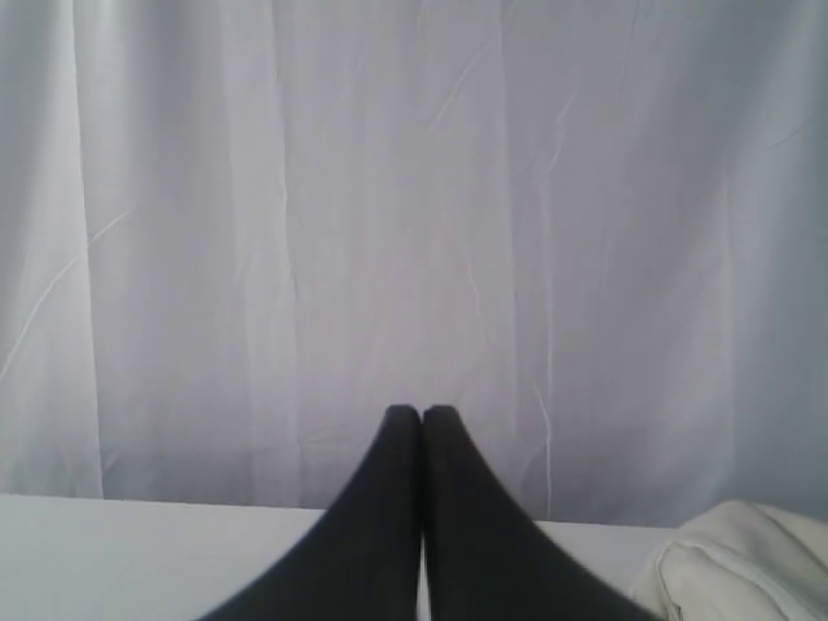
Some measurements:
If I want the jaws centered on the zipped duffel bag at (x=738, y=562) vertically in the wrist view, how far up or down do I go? 15.1 cm down
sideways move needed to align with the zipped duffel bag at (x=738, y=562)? 14.7 cm to the right
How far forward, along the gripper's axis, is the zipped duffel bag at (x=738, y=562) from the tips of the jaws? 13.0 cm
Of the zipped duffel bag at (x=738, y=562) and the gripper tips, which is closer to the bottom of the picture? the zipped duffel bag at (x=738, y=562)
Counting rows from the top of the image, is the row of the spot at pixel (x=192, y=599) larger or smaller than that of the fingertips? larger
